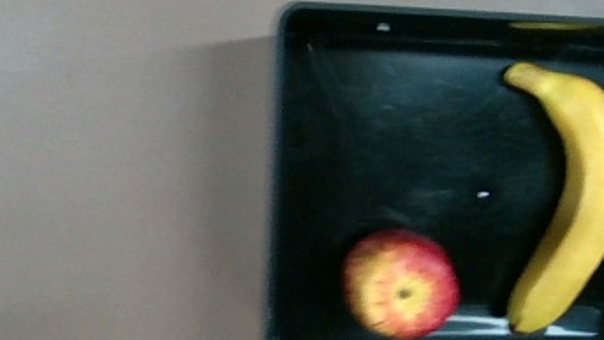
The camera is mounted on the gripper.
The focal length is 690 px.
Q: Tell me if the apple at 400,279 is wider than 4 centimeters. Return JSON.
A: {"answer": true}
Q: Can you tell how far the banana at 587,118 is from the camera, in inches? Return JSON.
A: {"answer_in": 17.9}
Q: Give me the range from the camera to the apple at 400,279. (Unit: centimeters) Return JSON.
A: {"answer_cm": 43.6}
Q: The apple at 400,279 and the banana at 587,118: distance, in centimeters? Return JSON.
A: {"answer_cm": 16.7}
